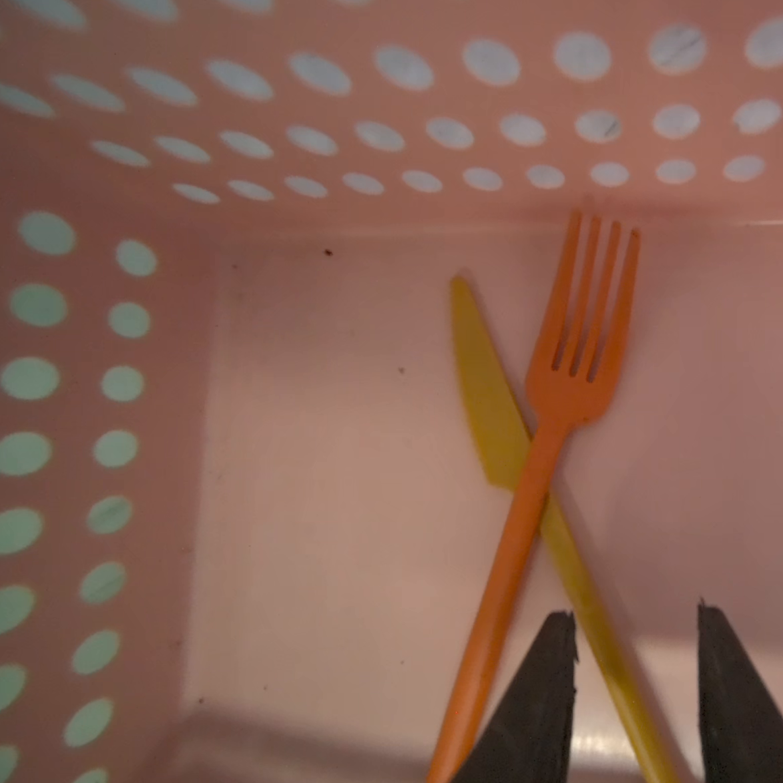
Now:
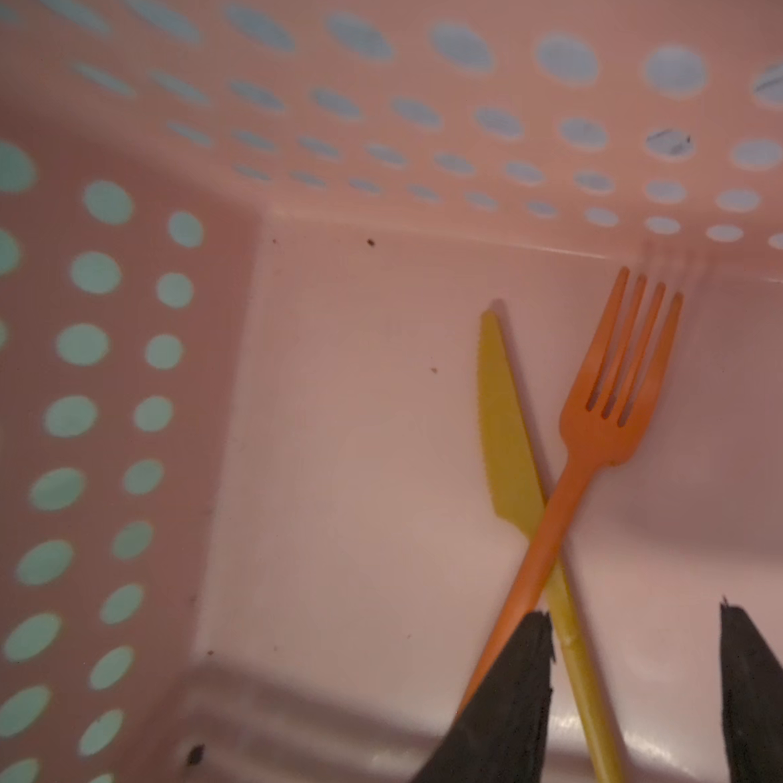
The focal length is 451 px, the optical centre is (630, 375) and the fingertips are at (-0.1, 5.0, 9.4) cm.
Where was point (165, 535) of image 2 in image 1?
[140, 576]
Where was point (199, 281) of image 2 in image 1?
[155, 310]
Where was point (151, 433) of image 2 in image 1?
[114, 469]
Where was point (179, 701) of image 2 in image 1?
[172, 756]
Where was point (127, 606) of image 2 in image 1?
[102, 654]
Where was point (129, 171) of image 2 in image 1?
[69, 202]
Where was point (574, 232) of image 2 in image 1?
[525, 203]
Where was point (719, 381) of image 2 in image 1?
[694, 330]
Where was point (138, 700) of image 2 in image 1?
[123, 757]
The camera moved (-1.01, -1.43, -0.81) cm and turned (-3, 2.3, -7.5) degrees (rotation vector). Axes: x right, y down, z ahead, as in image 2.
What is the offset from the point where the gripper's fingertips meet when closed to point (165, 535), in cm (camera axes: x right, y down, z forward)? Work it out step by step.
Same point in image 1: (140, 576)
Lens distortion: small
Without the rotation = (140, 576) rotated by (3, -2.3, 7.5) degrees = (87, 489)
Shift in x = 87 - 165 = -78 px
Pixels from centre = 87 - 630 = -543 px
Depth = (focal length * move right - pixels from centre * move ahead) / shift = (451 * (-1.01) - (-543) * (-0.81)) / (-78) = (-455.51 - 439.83) / (-78) = -895.34 / (-78) = 11.5 cm
Right of the camera ~ -11.9 cm
Down from the camera ~ 3.8 cm
From the fingertips = (right, down, depth) - fingertips = (-11.9, 3.8, 11.5) - (-0.1, 5.0, 9.4) = (-11.8, -1.2, 2.1) cm
Is that point where the fingertips would close? no
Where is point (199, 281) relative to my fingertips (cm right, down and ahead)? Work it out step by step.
Same point in image 1: (155, 310)
Lens distortion: small
Without the rotation = (155, 310) rotated by (3, -2.3, 7.5) degrees = (124, 216)
Shift in x = 124 - 199 = -75 px
Pixels from centre = 124 - 630 = -506 px
Depth = (focal length * move right - pixels from centre * move ahead) / shift = (451 * (-1.01) - (-506) * (-0.81)) / (-75) = (-455.51 - 409.86) / (-75) = -865.37 / (-75) = 11.5 cm
Right of the camera = (x - centre x) * depth / focal length = (199 - 630) * 11.5 / 451 = -11.0 cm
Down from the camera = (y - centre y) * depth / focal length = (281 - 375) * 11.5 / 451 = -2.4 cm
From the fingertips = (right, down, depth) - fingertips = (-11.0, -2.4, 11.5) - (-0.1, 5.0, 9.4) = (-10.9, -7.4, 2.1) cm
Is that point where the fingertips would close? no
